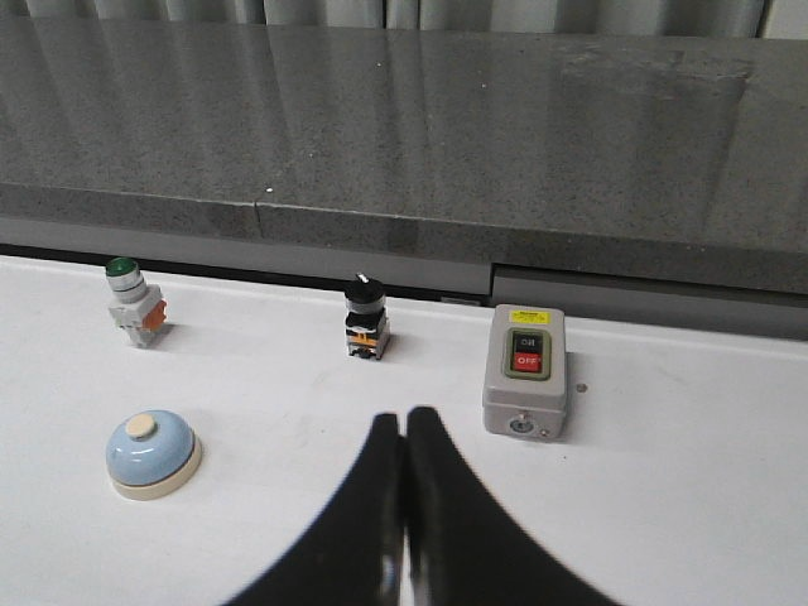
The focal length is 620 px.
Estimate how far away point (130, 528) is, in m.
0.417
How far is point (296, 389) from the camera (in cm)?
51.6
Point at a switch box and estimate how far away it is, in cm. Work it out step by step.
Location: (525, 366)
Opposite edges: (521, 437), (532, 308)
Apparent size = sqrt((532 - 521)**2 + (437 - 308)**2) = 129 px
Actual size ~ 10.4 cm
Depth = focal length * actual size / apparent size = 620 * 10.4 / 129 = 50.0 cm
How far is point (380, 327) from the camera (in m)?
0.529
